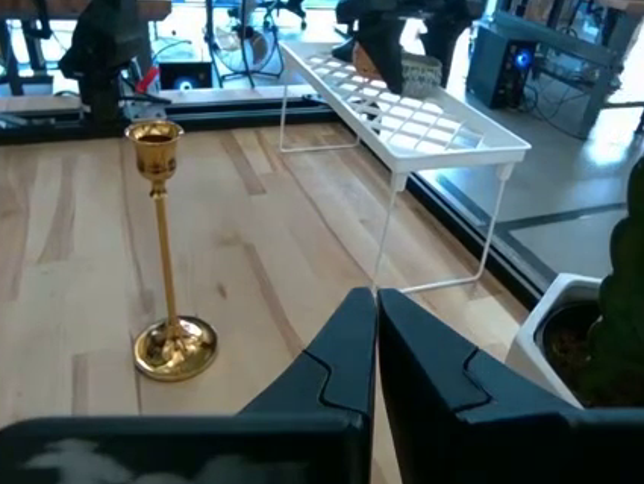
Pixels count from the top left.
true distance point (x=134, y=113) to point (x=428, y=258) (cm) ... 49
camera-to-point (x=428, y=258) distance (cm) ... 54
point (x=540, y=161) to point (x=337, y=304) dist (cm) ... 270
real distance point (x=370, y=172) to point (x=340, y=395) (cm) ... 64
